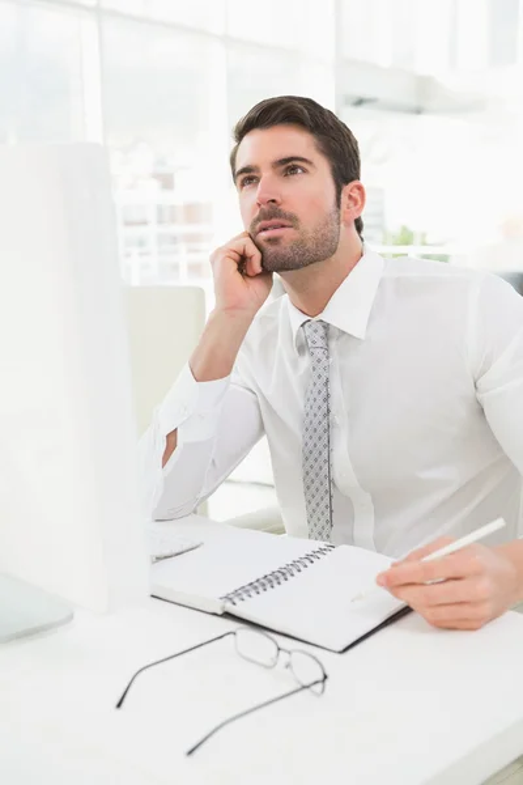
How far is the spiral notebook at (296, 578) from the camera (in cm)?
96.7
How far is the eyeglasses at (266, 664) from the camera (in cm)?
80.0
